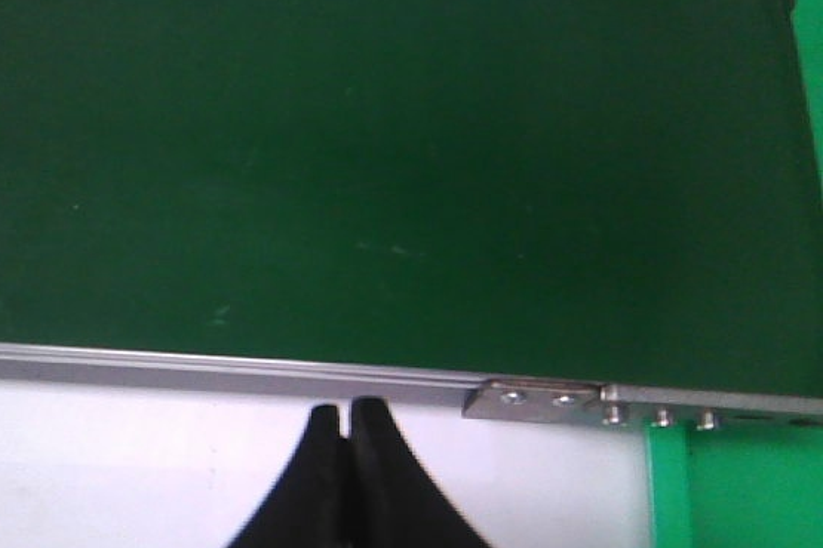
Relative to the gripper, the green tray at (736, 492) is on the right.
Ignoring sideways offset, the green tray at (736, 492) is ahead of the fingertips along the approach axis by 13.1 centimeters.
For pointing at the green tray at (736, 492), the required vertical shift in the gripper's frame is down.
